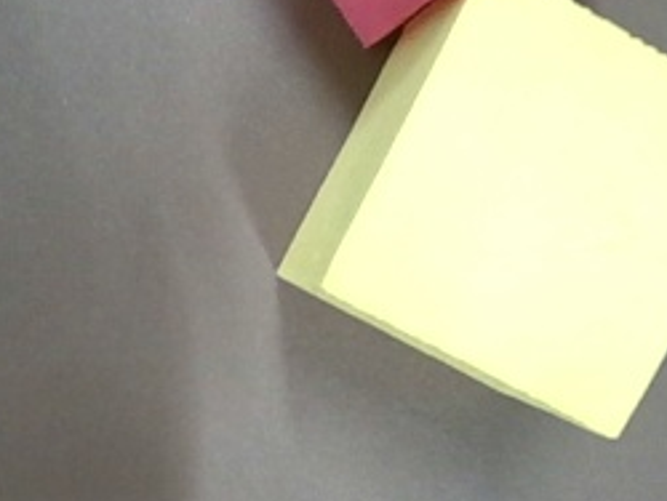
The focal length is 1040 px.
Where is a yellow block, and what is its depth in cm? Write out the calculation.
Position in the image: (537, 193)
Opposite edges: (442, 358), (625, 33)
Size in pixels = √((625 − 442)² + (358 − 33)²) = 373 px
Real size ≈ 6.3 cm
Distance from the camera = focal length × real size ÷ size in pixels = 1040 × 6.3 ÷ 373 = 17.6 cm
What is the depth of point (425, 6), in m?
0.21
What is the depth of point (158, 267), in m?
0.23
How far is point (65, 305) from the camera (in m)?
0.23
